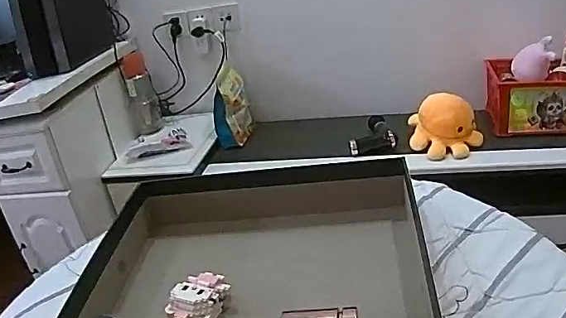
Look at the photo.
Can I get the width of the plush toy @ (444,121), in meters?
0.16
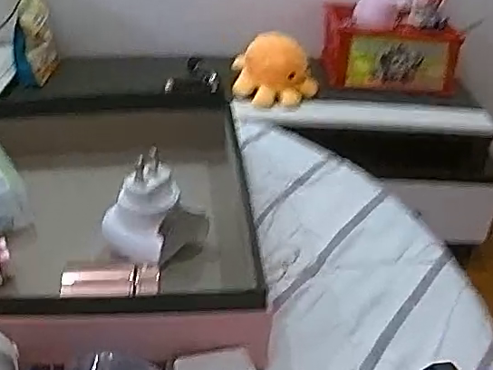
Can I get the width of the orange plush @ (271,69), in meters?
0.16
